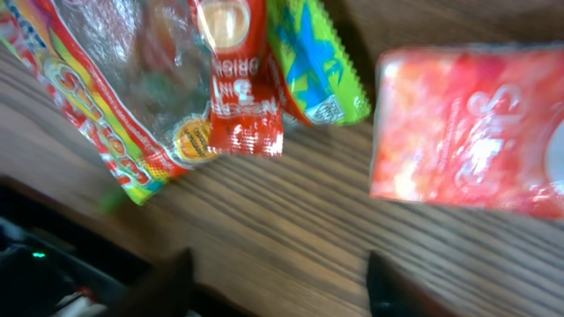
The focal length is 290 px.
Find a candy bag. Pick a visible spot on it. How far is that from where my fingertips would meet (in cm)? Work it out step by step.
Where the fingertips would meet: at (278, 262), depth ≈ 9.5 cm
Candy bag: at (469, 139), depth ≈ 9.2 cm
Forward = object depth - fingertip depth = 9.2 - 9.5 = -0.3 cm
Right of the fingertips ≈ 6.2 cm
Down from the fingertips ≈ -4.1 cm
Distance = sqrt(forward^2 + right^2 + down^2) = sqrt((-0.3)^2 + 6.2^2 + (-4.1)^2) = 7.4 cm
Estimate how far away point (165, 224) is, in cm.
22.0
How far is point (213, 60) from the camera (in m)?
0.10
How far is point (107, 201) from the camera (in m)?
0.23
